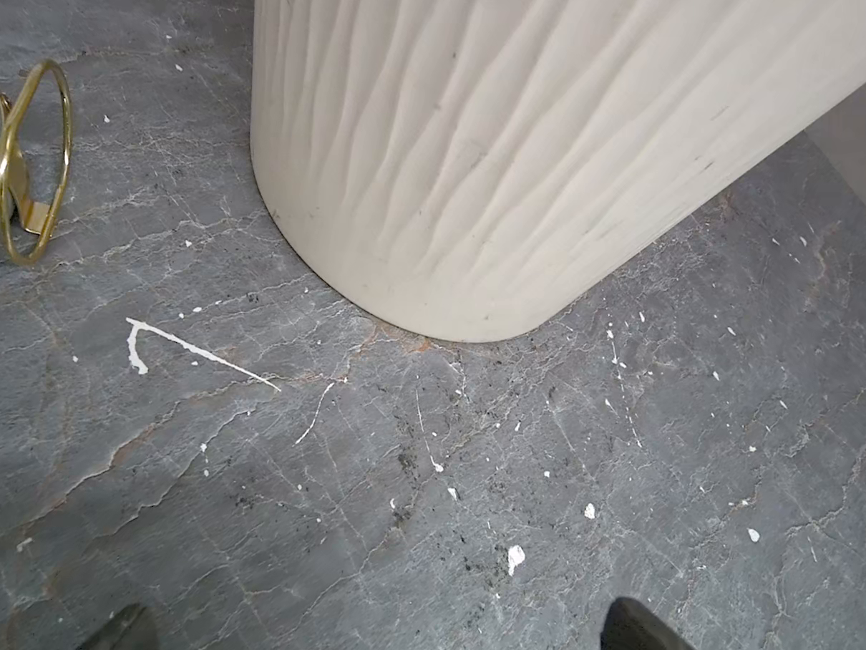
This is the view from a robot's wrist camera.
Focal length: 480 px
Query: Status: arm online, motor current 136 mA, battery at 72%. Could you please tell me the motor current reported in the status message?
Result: The reported motor current is 136 mA.
Query: lateral delta fingertips to the bin at [516, 141]
(in cm) Use signs: + is right.
Result: 4.2
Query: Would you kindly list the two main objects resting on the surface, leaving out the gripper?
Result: Pale ribbed rounded object, gold-coloured metal loop
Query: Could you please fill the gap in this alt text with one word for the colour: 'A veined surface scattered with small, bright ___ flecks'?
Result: White
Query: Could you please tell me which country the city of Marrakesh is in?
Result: Morocco
Query: remaining TCP advance to the bin at [516, 141] in cm?
Result: 9.7
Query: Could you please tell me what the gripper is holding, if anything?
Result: The gripper does not appear to be holding anything.
